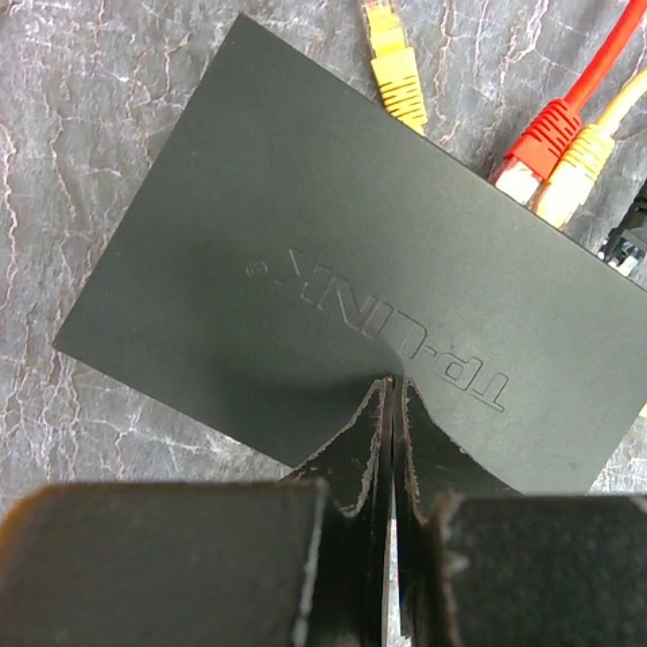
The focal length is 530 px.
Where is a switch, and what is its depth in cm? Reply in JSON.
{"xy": [340, 270], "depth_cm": 14.5}
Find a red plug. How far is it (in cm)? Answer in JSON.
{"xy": [539, 147], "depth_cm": 15.5}
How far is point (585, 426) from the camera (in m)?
0.164
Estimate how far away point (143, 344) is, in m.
0.141
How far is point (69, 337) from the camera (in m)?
0.137
